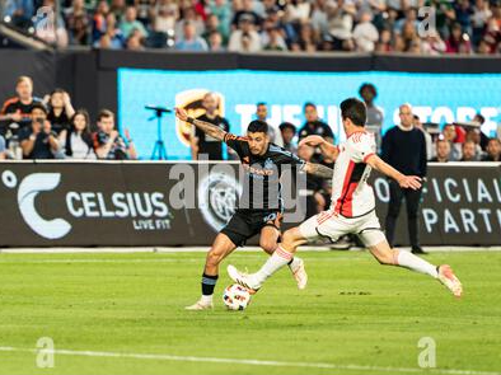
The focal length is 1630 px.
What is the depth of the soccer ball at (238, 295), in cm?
1639.1
